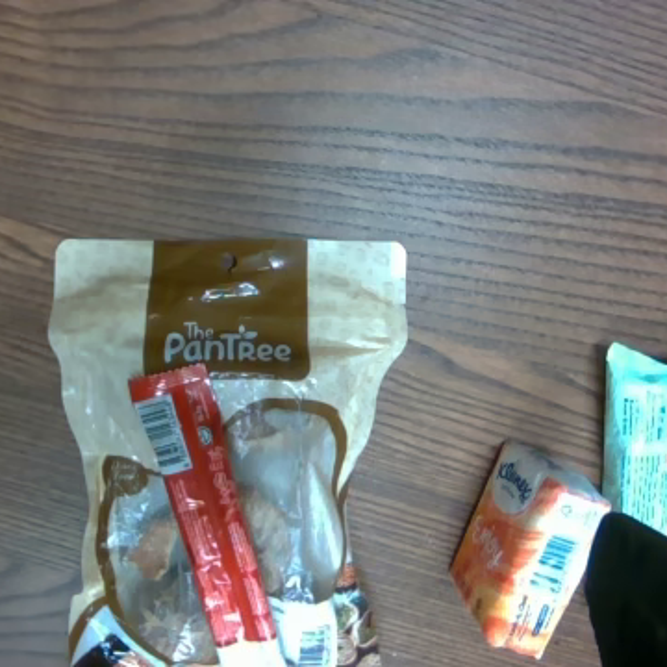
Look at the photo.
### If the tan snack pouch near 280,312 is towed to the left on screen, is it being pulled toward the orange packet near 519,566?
no

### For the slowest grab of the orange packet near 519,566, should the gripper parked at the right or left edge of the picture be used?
left

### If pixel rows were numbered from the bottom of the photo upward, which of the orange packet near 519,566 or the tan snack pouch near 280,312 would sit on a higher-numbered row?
the tan snack pouch

